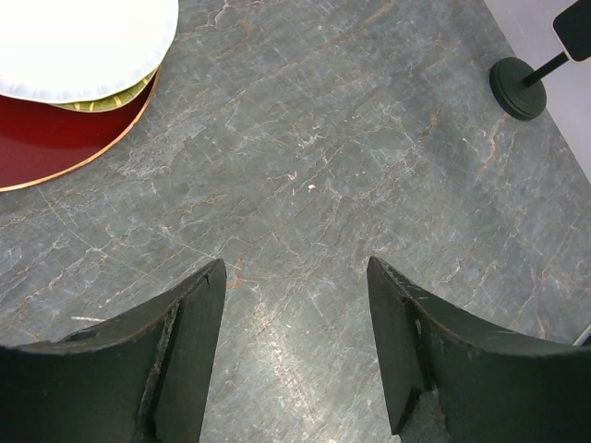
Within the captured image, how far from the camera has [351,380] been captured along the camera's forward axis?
1.199 feet

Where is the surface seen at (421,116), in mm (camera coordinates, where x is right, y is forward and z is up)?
(168, 502, 147)

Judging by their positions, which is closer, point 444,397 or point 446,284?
point 444,397

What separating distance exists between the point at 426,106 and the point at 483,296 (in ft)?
0.886

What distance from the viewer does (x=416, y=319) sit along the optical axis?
9.0cm

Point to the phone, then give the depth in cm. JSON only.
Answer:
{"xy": [574, 26], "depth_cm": 46.3}

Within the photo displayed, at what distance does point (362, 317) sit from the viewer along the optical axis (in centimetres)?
38.8

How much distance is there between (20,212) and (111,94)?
12.3 cm

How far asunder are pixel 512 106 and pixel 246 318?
0.526 m

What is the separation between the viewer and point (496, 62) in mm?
604

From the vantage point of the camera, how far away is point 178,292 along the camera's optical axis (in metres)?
0.107

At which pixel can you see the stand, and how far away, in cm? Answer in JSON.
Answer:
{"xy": [517, 88], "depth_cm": 57.9}

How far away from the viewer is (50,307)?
0.286 meters

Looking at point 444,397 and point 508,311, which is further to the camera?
point 508,311

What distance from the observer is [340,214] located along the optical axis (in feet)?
1.348

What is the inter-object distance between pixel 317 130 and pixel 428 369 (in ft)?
1.229

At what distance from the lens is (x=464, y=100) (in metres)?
0.547

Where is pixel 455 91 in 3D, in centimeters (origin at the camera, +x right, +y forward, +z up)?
(23.4, 54.4, 19.8)

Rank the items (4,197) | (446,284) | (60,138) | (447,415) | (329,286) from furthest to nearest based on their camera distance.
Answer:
(446,284), (329,286), (60,138), (4,197), (447,415)
